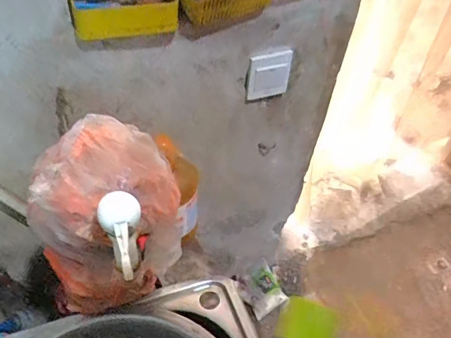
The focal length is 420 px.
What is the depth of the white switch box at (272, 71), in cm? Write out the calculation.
Opposite edges: (270, 50), (270, 97)
Actual span ≈ 8.9 cm
Span in pixels = 97 − 50 = 47 px
Depth = focal length × actual span ÷ span in pixels = 420 × 8.9 ÷ 47 = 79.5 cm
